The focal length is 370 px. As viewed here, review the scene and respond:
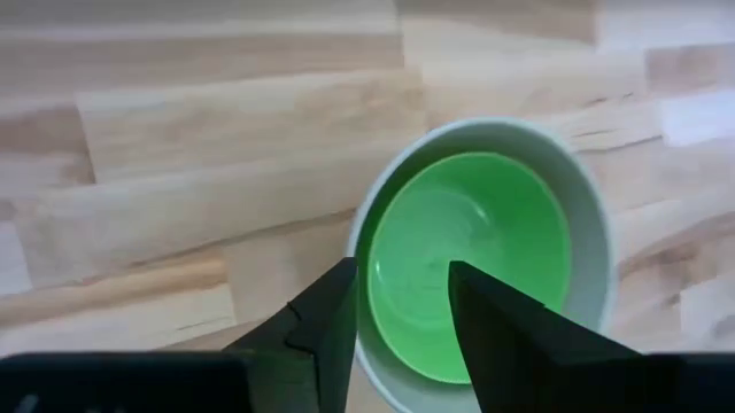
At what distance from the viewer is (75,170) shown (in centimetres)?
18.2

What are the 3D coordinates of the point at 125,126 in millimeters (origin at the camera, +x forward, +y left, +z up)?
(189, 125, 43)

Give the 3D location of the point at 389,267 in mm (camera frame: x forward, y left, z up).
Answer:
(223, -11, -34)

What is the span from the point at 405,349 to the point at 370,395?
0.069 meters

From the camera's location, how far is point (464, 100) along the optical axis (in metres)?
0.255

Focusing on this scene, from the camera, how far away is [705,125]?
348 mm

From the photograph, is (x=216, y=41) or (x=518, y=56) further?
(x=518, y=56)

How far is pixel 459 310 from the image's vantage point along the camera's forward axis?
0.096 m

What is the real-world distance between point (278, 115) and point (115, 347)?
0.488 ft

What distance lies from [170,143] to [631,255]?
0.360 metres

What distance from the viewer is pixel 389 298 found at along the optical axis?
0.221 metres

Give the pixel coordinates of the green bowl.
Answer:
(471,264)

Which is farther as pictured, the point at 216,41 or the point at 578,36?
the point at 578,36

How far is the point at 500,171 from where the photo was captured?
0.211m

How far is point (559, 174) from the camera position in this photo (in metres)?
0.201

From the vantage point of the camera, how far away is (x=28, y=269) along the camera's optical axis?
0.175 metres

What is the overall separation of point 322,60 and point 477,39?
113 millimetres

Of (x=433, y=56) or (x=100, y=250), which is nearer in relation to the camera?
(x=100, y=250)
